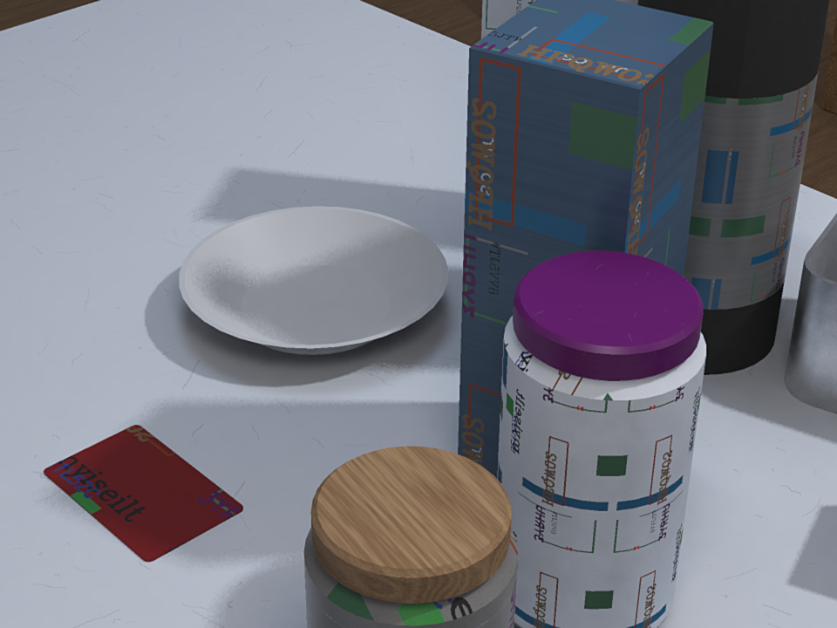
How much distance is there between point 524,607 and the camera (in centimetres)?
63.4

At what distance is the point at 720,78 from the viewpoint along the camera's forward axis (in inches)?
28.07

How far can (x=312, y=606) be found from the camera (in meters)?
0.53

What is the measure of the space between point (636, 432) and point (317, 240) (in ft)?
1.16

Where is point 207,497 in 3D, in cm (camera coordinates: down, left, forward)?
(8.4, 9.6, 71.7)

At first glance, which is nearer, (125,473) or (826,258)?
(125,473)

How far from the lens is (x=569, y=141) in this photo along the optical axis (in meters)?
0.61

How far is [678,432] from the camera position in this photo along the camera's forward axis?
0.58m

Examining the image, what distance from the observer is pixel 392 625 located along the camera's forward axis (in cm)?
50.7

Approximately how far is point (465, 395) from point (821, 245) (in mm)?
208

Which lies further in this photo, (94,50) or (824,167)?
(824,167)

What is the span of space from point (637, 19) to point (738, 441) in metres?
0.23

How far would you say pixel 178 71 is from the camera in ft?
3.63

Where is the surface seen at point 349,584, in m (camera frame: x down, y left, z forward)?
(0.088, 0.023, 0.509)

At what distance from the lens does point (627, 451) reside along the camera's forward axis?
577 mm

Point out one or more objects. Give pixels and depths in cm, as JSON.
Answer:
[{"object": "card", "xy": [143, 492], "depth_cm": 71.9}, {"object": "plate", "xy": [313, 278], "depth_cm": 86.9}]

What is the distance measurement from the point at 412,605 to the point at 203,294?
359 mm

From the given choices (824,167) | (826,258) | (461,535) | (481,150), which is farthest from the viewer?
(824,167)
